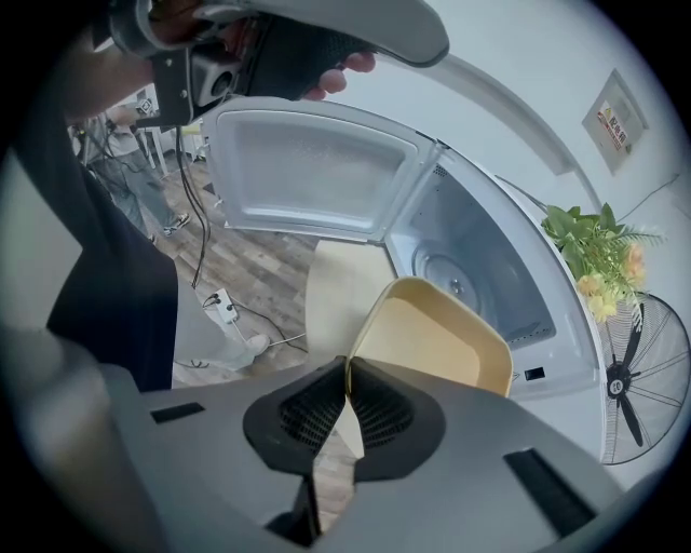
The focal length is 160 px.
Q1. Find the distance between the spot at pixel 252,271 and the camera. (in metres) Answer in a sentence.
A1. Measured from the camera, the spot at pixel 252,271 is 1.038 metres away.

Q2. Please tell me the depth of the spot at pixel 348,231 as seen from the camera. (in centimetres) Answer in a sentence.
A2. From the lens, the spot at pixel 348,231 is about 34.5 centimetres away.

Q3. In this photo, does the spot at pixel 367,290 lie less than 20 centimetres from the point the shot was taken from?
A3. Nope

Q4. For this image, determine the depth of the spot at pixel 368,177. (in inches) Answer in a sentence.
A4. Along the camera's viewing axis, the spot at pixel 368,177 is 9.9 inches out.

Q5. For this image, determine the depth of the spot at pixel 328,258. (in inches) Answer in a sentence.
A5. The spot at pixel 328,258 lies at roughly 13.4 inches from the camera.

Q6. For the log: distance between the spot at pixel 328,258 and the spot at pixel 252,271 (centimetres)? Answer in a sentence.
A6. The spot at pixel 252,271 lies at a distance from the spot at pixel 328,258 of about 93.6 centimetres.

